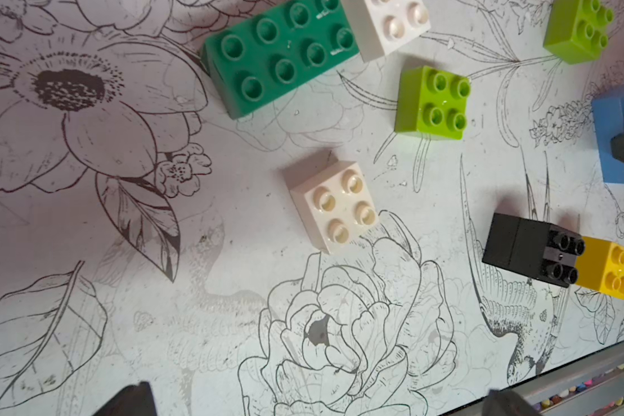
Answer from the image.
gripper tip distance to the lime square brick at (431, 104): 15 cm
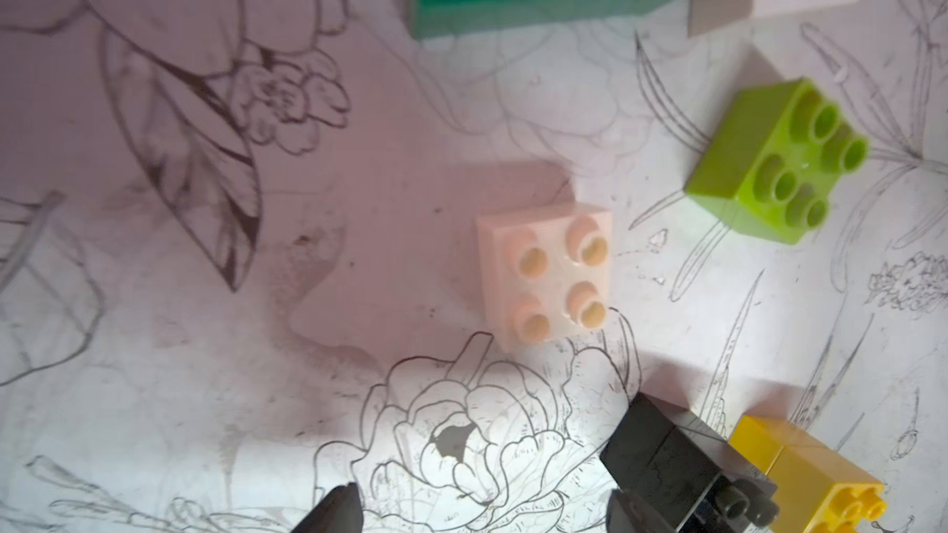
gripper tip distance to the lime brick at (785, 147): 12 cm
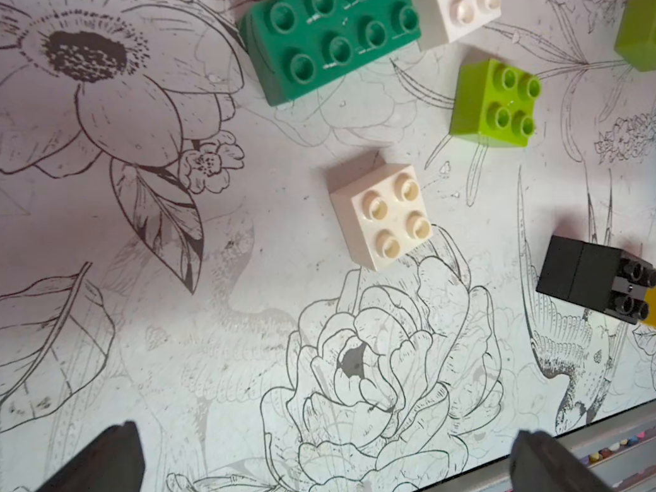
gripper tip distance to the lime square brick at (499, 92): 16 cm
